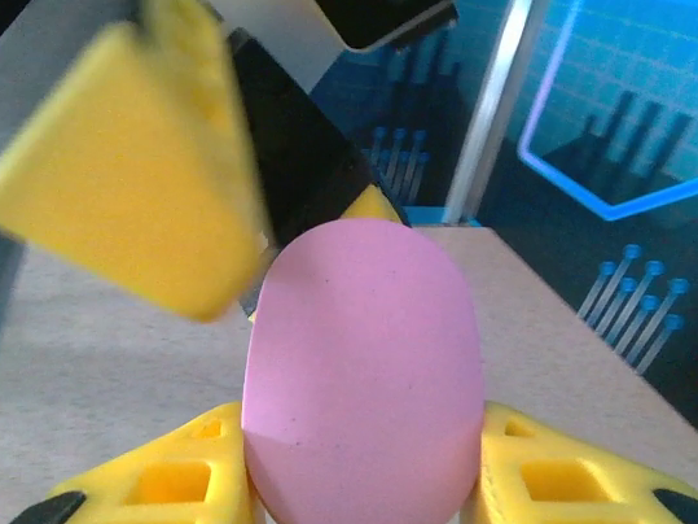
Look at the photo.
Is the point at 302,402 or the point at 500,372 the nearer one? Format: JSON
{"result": "point at 302,402"}
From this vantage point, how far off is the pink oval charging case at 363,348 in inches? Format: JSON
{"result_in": 3.3}
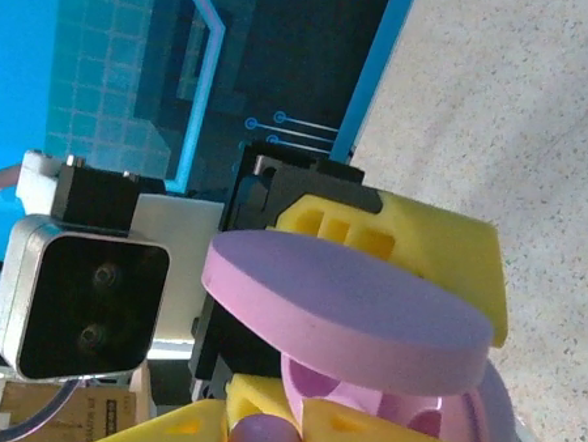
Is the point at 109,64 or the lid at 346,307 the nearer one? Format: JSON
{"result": "lid at 346,307"}
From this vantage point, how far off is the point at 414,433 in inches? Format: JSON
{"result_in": 2.9}
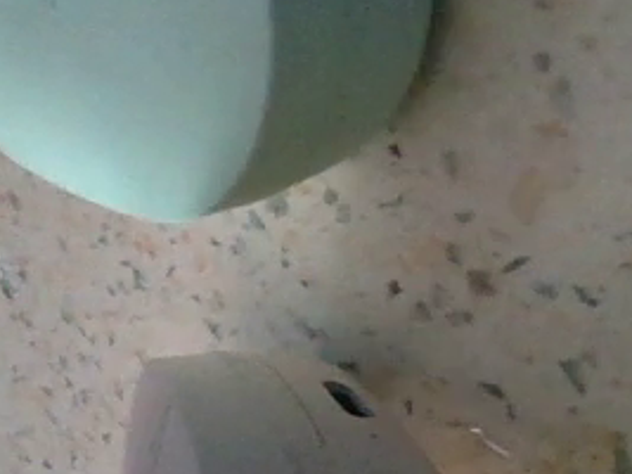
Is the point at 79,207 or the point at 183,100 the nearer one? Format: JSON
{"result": "point at 183,100"}
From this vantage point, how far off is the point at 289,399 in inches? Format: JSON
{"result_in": 3.2}
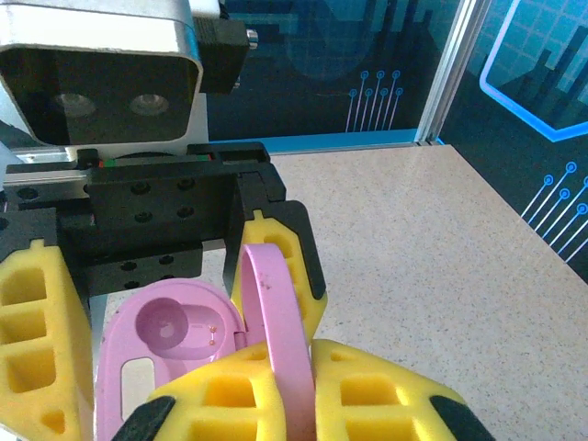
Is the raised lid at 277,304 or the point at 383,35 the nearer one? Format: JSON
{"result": "raised lid at 277,304"}
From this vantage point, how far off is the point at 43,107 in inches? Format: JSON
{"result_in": 3.4}
